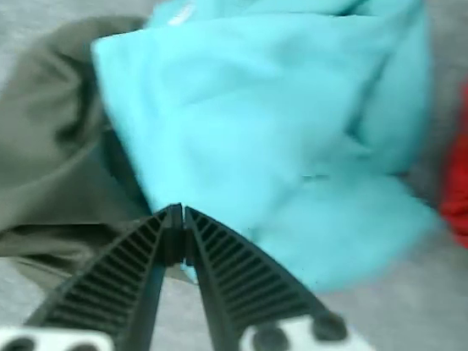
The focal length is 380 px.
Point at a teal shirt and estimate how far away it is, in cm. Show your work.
Pixel: (268, 101)
Endpoints: (113, 125), (428, 111)
Size in the image = sqrt((428 - 113)^2 + (125 - 111)^2) = 315 px
Real size ≈ 17.7 cm
Depth = focal length * real size / size in the image = 380 * 17.7 / 315 = 21.4 cm
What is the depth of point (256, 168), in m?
0.200
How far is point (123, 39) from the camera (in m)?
0.219
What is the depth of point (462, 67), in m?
0.207
